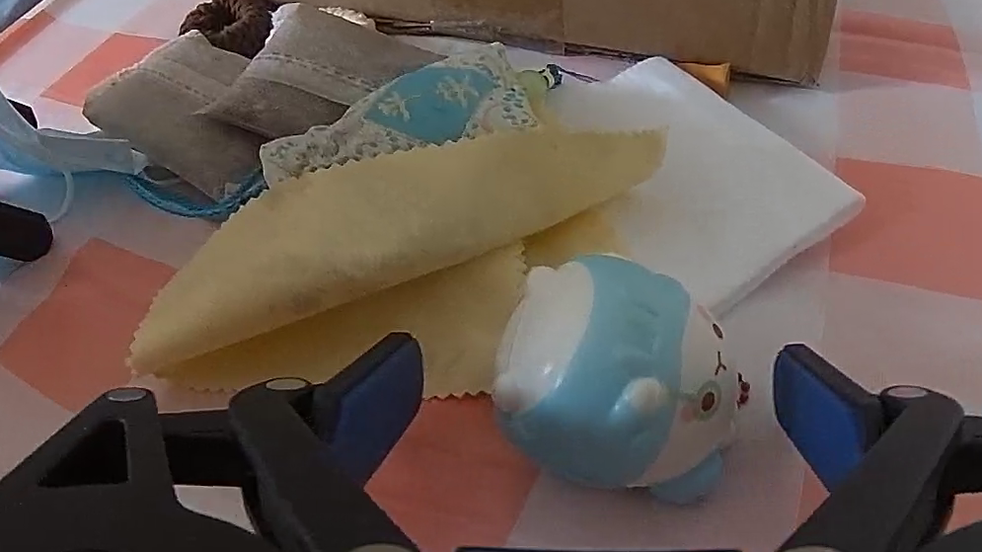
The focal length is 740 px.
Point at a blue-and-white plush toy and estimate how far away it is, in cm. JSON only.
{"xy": [615, 391], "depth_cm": 12.6}
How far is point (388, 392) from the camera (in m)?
0.116
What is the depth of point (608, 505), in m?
0.146
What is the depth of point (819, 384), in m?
0.113
